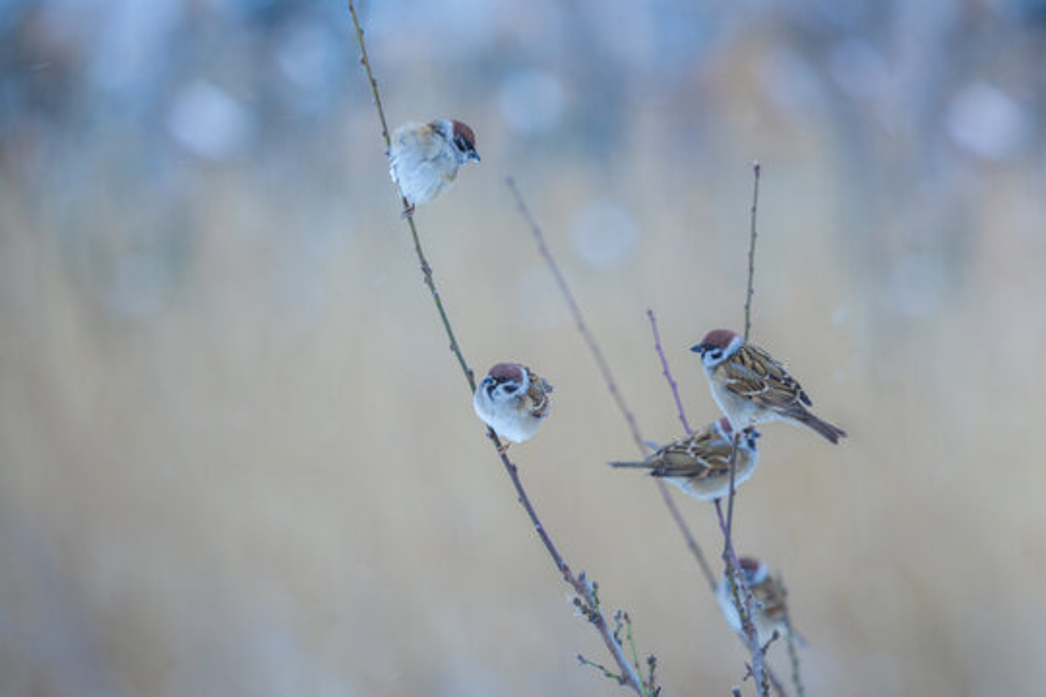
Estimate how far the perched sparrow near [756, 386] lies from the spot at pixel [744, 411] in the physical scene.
2.2 cm
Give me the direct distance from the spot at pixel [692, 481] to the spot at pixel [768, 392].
10.7 cm
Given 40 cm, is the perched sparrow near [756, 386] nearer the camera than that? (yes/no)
no
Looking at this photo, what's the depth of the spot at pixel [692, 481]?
90.1 cm
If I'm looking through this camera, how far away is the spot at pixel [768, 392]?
84.8 cm
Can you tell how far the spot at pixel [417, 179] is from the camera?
84.6 cm
